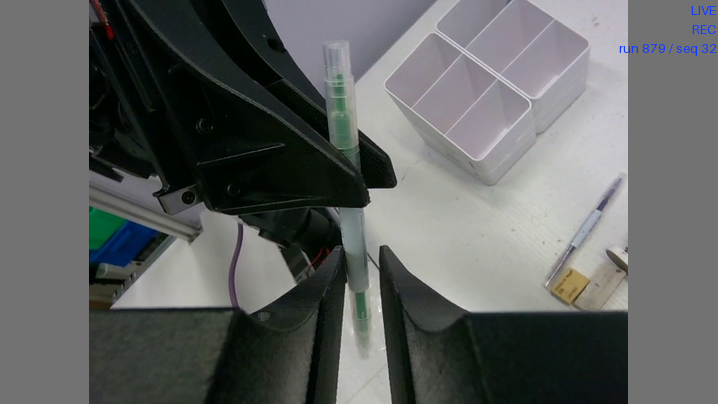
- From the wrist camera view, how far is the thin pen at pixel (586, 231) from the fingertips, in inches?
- 12.5 in.
